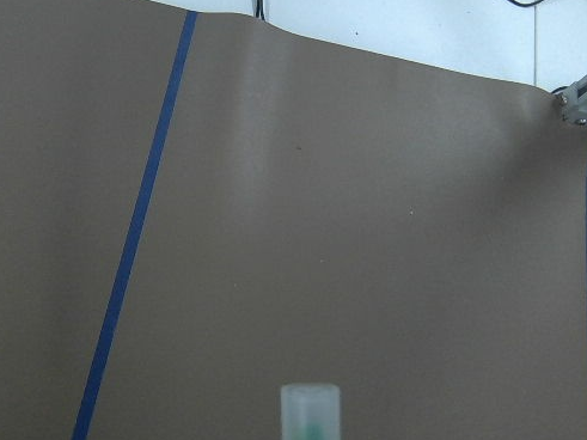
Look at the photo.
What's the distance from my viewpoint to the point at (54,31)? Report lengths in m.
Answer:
~0.484 metres
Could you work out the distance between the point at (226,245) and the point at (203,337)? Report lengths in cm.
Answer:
~7.6 centimetres
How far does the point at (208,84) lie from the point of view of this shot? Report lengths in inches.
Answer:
~19.5 inches
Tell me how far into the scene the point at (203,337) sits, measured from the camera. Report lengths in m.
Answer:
~0.429 metres
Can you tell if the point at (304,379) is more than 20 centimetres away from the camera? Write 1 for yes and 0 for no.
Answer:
1
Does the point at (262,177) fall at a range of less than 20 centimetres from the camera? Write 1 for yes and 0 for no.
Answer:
0
